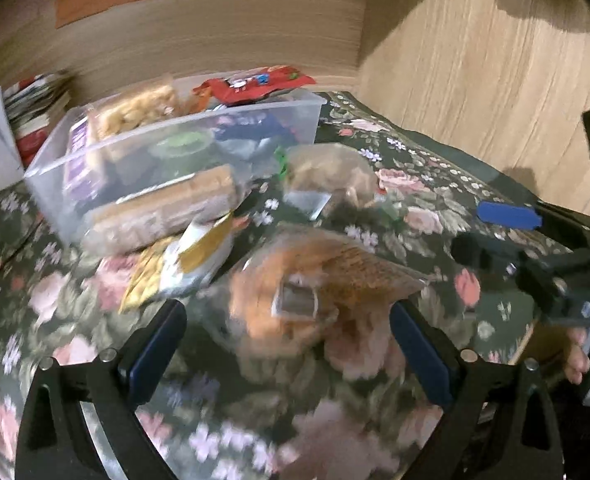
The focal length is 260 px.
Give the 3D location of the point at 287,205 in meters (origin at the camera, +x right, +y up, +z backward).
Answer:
(-0.006, 0.028, -0.201)

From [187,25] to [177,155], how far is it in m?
0.26

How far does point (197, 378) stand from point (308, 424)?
2.20 inches

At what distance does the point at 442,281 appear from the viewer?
0.486 ft

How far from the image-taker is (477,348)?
0.12 metres

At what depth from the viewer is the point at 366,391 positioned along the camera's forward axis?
4.15 inches

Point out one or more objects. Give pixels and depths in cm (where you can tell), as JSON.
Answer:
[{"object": "cracker sleeve", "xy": [164, 210], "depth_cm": 13.6}, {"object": "clear plastic bin", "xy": [173, 138]}, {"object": "red packet", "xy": [256, 82], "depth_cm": 18.6}, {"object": "floral tablecloth", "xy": [61, 293]}]

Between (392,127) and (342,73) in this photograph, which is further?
(342,73)

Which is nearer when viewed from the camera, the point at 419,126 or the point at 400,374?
the point at 400,374

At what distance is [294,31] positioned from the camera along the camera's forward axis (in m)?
0.32

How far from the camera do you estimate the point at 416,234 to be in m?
0.18

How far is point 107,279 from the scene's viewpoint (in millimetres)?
136

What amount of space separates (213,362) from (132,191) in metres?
0.14

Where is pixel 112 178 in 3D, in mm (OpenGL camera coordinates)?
(-133, 43, -147)

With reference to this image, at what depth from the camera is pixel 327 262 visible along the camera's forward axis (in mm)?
100

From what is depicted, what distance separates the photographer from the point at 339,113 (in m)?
0.37

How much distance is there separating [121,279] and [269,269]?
0.11 m

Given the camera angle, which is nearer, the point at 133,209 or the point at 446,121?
the point at 133,209
